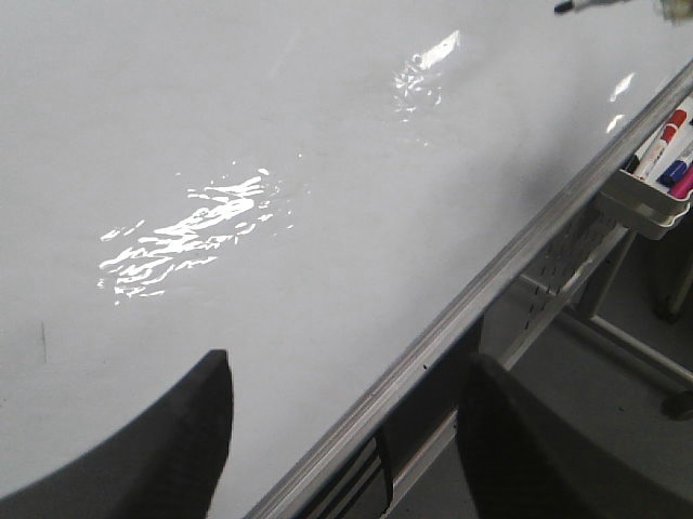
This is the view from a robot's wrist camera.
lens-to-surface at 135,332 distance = 24.1 centimetres
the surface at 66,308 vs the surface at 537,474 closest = The surface at 537,474
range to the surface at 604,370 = 115.3 centimetres
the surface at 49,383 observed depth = 22.4 centimetres
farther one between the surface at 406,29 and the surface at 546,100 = The surface at 546,100
